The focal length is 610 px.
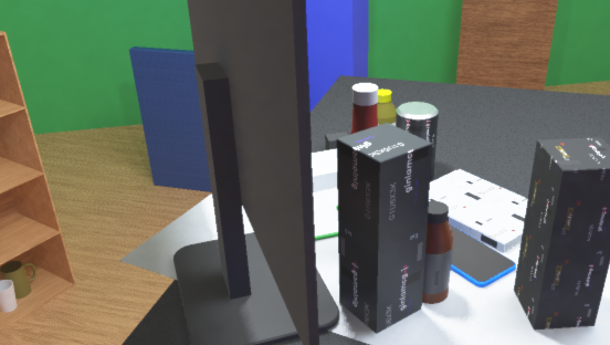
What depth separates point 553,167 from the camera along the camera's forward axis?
599mm

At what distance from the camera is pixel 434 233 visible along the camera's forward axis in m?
0.679

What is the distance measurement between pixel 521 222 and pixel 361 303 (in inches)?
11.67

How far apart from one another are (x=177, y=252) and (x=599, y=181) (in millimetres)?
527

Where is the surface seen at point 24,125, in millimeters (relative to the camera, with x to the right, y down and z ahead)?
(-844, -140, 1919)

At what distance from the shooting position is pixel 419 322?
69.0cm

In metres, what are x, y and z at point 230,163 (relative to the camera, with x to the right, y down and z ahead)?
(-0.078, -0.010, 0.652)

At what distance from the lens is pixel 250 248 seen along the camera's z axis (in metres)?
0.824

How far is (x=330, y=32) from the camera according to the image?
7.777 ft

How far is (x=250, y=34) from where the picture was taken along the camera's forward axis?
0.476 meters

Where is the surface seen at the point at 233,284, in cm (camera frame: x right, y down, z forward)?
(-8.3, 13.2, 72.1)

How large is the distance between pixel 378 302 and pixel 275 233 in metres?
0.196

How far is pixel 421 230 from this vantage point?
0.654 meters

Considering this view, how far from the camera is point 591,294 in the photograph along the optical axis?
0.647 metres

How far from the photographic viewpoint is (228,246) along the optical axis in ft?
2.282
